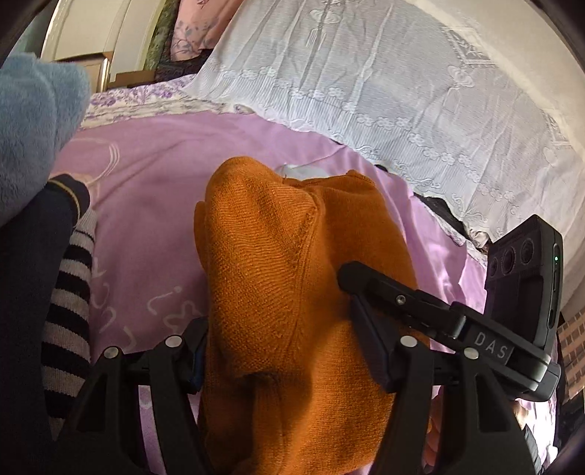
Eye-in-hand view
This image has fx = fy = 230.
| the pink bed cover near (153, 235) camera depth | 7.2in |
| the orange knit garment near (286, 294) range from camera | 3.7in |
| camera depth of pixel (225, 153) | 13.5in |
| lens-to-pixel (333, 127) distance | 24.7in |
| pixel (269, 142) depth from viewpoint | 17.8in |
